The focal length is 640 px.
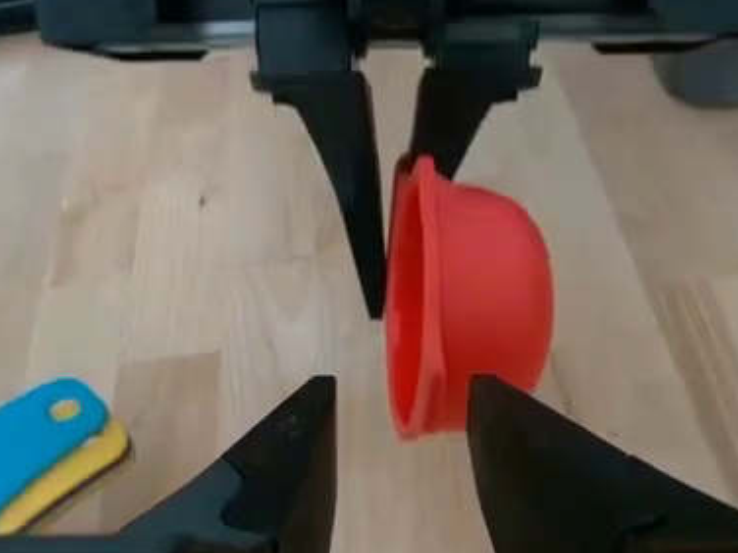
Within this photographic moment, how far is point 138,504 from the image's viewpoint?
248 mm

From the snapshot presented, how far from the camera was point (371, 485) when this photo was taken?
0.799 ft

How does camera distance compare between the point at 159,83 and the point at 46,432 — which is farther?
the point at 159,83

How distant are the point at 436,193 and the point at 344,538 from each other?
14.7 cm

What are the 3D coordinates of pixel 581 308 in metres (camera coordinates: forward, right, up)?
(0.279, 0.092, -0.014)

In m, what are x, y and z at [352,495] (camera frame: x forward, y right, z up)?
(0.242, -0.007, -0.085)

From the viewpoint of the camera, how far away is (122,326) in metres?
0.299

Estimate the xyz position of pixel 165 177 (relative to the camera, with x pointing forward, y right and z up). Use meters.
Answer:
(0.354, -0.114, 0.055)

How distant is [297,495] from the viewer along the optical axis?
0.066 metres

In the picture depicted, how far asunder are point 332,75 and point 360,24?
0.014 m

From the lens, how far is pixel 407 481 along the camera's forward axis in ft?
0.798

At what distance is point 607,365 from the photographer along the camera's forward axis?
0.860 ft

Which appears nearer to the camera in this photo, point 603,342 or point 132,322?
point 603,342

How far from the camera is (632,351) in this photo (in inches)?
10.41

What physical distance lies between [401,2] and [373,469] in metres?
0.168

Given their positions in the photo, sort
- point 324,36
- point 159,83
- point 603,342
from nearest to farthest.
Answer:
point 324,36 < point 603,342 < point 159,83

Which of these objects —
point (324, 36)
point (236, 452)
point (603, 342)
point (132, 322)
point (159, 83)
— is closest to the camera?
point (236, 452)

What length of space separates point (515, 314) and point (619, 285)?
0.547 ft

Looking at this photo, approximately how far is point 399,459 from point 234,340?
0.094m

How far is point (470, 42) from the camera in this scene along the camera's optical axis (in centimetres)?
17.0

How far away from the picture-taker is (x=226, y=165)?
0.354m

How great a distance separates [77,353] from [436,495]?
0.584ft
